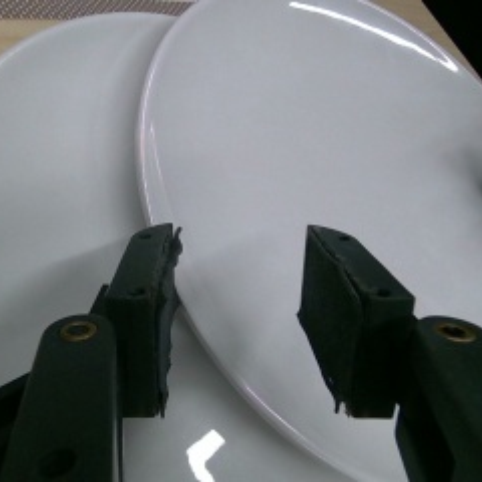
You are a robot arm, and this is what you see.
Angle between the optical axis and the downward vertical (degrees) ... 44
